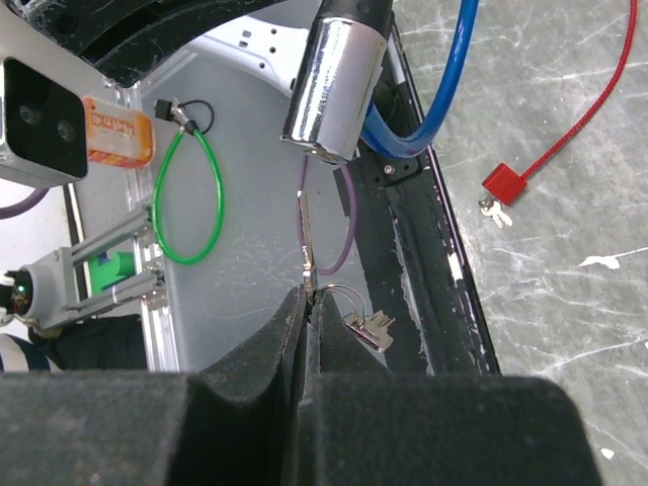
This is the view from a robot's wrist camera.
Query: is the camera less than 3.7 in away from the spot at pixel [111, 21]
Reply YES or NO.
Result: NO
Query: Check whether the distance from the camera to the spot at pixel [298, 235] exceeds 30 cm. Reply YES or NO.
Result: YES
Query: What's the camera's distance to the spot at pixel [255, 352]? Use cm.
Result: 8.8 cm
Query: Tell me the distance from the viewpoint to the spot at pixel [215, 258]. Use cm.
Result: 70.5 cm
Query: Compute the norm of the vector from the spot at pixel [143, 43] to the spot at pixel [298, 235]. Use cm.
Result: 44.7 cm
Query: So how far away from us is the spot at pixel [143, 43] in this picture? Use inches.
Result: 6.7 in
